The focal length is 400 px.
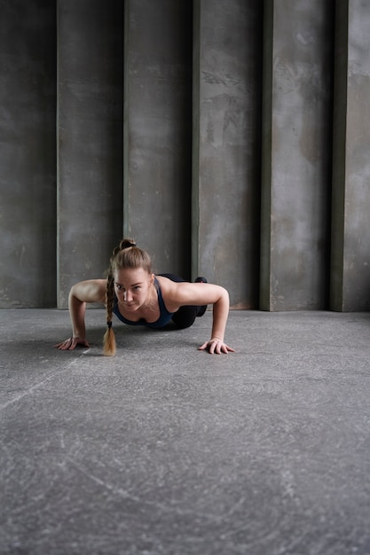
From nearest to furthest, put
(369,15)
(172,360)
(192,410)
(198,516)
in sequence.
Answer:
(198,516), (192,410), (172,360), (369,15)

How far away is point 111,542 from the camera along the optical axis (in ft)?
3.49

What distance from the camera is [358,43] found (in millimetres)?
6113

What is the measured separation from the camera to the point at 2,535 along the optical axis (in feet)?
3.58

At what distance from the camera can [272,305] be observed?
21.1ft

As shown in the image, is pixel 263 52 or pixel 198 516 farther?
pixel 263 52

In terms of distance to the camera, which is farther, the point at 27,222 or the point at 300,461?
the point at 27,222

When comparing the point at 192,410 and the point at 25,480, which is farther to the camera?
the point at 192,410

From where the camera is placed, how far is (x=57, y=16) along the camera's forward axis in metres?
6.46

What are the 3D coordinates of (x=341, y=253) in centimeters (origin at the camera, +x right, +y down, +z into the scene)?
(244, -38, 630)

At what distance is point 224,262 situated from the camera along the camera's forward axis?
21.4ft

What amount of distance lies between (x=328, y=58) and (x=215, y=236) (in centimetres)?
334

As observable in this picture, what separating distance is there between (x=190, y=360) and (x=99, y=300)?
91 cm

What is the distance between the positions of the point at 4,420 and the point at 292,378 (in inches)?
68.1

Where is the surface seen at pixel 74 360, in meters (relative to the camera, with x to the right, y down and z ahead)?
(-0.85, 0.64, 3.13)

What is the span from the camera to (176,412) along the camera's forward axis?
2012 mm

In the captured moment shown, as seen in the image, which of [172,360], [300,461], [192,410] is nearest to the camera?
[300,461]

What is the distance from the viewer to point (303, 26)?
20.6 ft

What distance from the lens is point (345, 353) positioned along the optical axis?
3414 mm

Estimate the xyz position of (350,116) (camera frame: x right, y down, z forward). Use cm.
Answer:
(252, -246, 616)

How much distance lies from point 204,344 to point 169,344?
1.15 ft

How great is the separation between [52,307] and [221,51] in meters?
5.00

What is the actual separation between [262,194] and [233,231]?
30.0 inches
